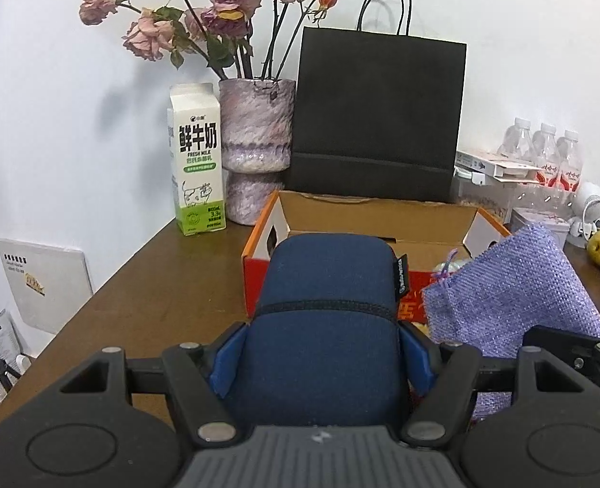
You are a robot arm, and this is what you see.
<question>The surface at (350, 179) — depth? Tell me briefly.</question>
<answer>I'd say 54.1 centimetres.</answer>
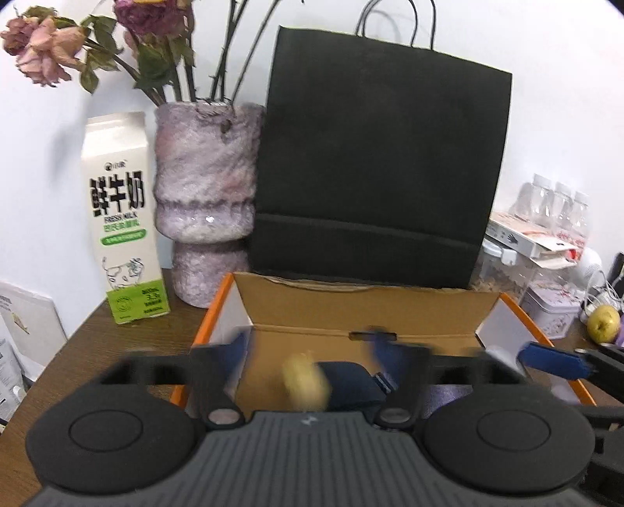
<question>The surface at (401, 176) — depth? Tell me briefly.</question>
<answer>I'd say 27.2 centimetres.</answer>
